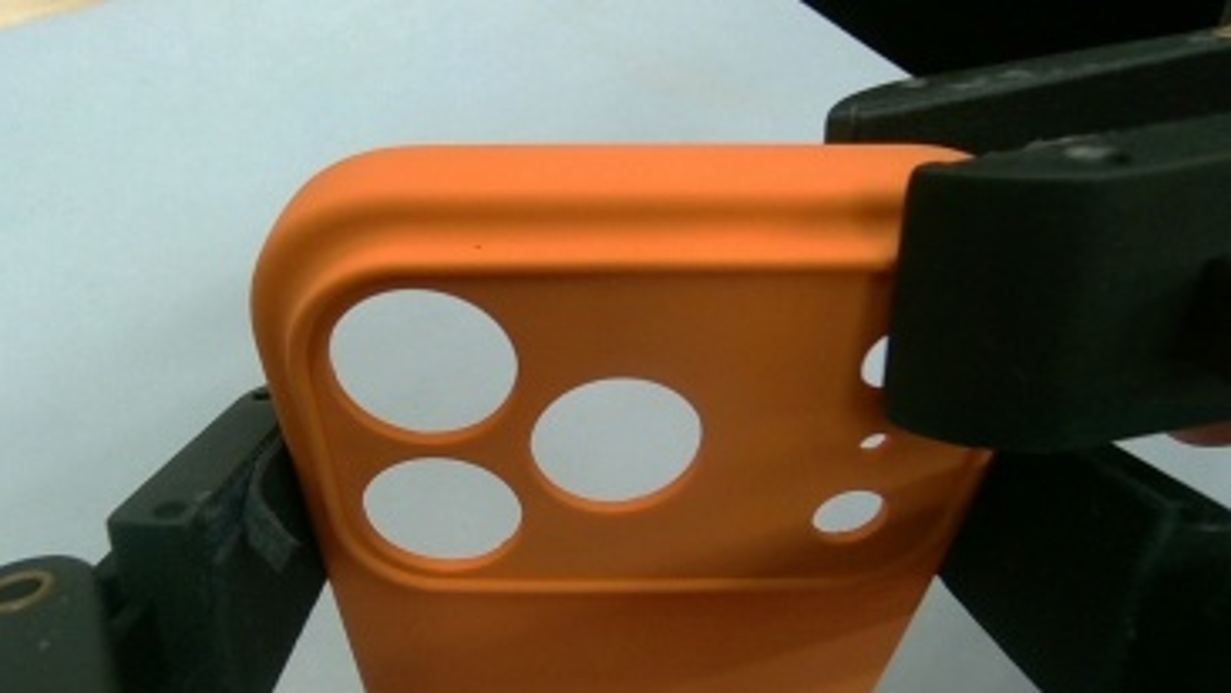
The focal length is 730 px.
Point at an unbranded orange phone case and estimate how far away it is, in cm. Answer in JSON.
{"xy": [633, 661], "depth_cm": 9.0}
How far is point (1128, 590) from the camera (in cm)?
6.0
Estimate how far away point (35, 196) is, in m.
0.242
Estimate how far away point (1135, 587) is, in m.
0.060
